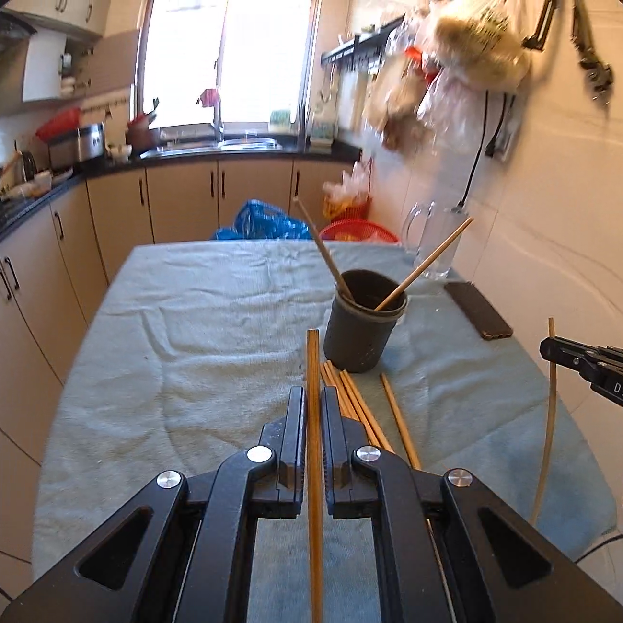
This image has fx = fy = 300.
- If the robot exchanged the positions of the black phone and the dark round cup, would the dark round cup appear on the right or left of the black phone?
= right
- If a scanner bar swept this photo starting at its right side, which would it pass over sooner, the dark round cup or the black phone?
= the black phone
